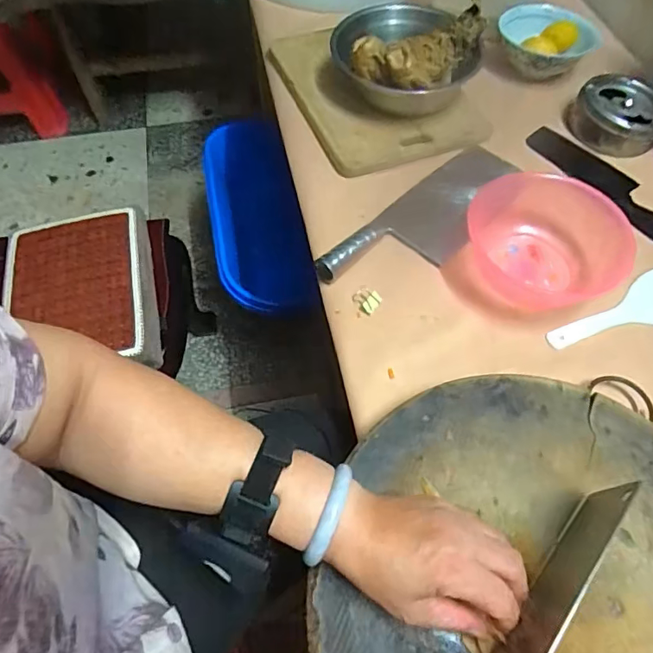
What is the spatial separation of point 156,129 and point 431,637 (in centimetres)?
161.6

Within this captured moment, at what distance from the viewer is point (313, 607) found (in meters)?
0.370

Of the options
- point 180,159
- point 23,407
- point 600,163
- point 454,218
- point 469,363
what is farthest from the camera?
point 180,159

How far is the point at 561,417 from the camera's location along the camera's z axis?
441 mm

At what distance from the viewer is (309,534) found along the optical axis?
33.9 centimetres

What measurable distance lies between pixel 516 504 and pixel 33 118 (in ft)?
5.438

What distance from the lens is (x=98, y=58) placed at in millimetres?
1412

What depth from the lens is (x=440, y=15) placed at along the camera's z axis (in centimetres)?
69.6

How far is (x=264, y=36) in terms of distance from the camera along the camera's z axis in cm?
94.7

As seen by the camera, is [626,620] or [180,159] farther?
[180,159]

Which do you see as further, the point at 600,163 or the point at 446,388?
the point at 600,163

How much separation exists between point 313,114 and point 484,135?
0.249 metres

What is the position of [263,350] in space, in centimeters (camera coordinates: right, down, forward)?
(-16.8, 6.3, 130.7)

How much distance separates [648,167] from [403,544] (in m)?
0.629

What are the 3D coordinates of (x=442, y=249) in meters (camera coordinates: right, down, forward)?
(0.141, -0.094, 0.585)

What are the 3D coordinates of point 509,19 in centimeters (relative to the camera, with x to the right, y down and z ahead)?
(29.5, -49.6, 76.8)

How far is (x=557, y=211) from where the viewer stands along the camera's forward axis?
22.38 inches

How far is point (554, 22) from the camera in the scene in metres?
0.759

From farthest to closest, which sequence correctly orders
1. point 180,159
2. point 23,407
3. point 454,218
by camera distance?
point 180,159 → point 454,218 → point 23,407

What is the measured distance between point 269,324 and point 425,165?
2.397 feet

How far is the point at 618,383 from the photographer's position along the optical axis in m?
0.480

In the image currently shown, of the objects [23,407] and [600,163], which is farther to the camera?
[600,163]
